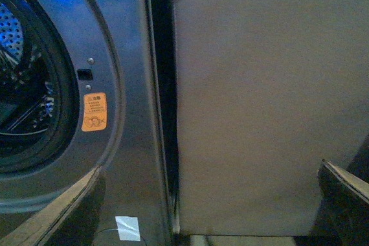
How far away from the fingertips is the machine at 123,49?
Around 9.6 in to the machine at 123,49.

